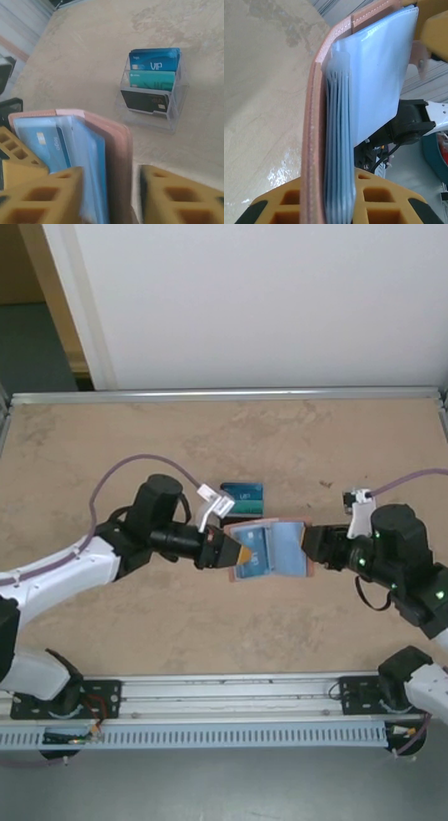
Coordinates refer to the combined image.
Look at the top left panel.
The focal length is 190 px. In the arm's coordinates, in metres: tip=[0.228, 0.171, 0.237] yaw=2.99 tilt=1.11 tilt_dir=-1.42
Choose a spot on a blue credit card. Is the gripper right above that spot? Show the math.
Blue credit card: at (46, 145)
Spot straight below the gripper: (112, 174)
Error right in the image ≈ -0.083 m
Error up in the image ≈ 0.038 m
Image right, in the arm's axes = (cos(yaw), sin(yaw)) = (cos(2.99), sin(2.99)) = (-0.989, 0.151)
Image up, in the arm's axes = (-sin(yaw), cos(yaw)) = (-0.151, -0.989)
Move = error right * image right + error up * image up = -0.083 * (-0.989, 0.151) + 0.038 * (-0.151, -0.989) = (0.076, -0.050) m
Goal = tip + move = (0.228, 0.171) + (0.076, -0.050) = (0.304, 0.121) m
Length of the move = sqrt(0.076^2 + (-0.050)^2) = 0.091 m
Lined up (within 0.02 m)? 0.091 >= 0.02, so no
